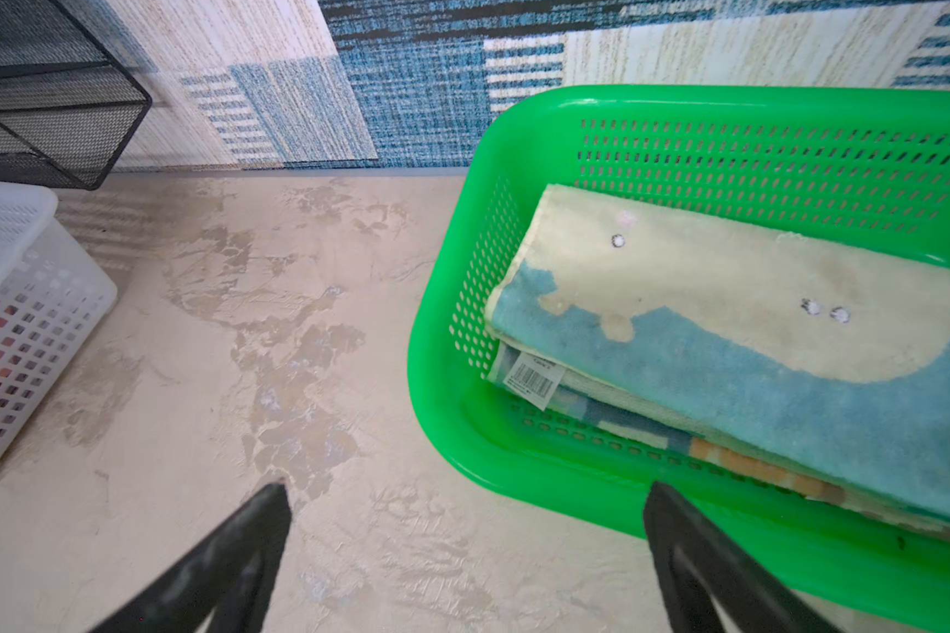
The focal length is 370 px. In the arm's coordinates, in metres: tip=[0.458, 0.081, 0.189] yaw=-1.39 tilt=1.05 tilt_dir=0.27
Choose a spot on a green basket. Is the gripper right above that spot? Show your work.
Green basket: pixel (574, 476)
Where the gripper would land: (509, 538)
Offset right in the picture ≈ 0.036 m
Offset up in the picture ≈ 0.018 m
Picture right, in the arm's axes = (cos(yaw), sin(yaw)) = (cos(-1.39), sin(-1.39)) = (0.180, -0.984)
Picture up, in the arm's axes = (-sin(yaw), cos(yaw)) = (0.984, 0.180)
Move = offset right * picture right + offset up * picture up = 0.036 * (0.180, -0.984) + 0.018 * (0.984, 0.180) = (0.024, -0.032) m
Goal = tip + move = (0.458, 0.081) + (0.024, -0.032) = (0.482, 0.049) m
Length of the move = sqrt(0.024^2 + (-0.032)^2) = 0.040 m
Lined up (within 0.02 m)? 0.040 >= 0.02, so no
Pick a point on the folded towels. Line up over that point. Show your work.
Folded towels: pixel (744, 339)
Where the gripper would land: (509, 538)
Offset right in the picture ≈ 0.147 m
Offset up in the picture ≈ 0.088 m
Picture right, in the arm's axes = (cos(yaw), sin(yaw)) = (cos(-1.39), sin(-1.39)) = (0.180, -0.984)
Picture up, in the arm's axes = (-sin(yaw), cos(yaw)) = (0.984, 0.180)
Move = offset right * picture right + offset up * picture up = 0.147 * (0.180, -0.984) + 0.088 * (0.984, 0.180) = (0.113, -0.129) m
Goal = tip + move = (0.458, 0.081) + (0.113, -0.129) = (0.571, -0.048) m
Length of the move = sqrt(0.113^2 + (-0.129)^2) = 0.171 m
Already lined up (within 0.02 m)? 0.171 >= 0.02, so no
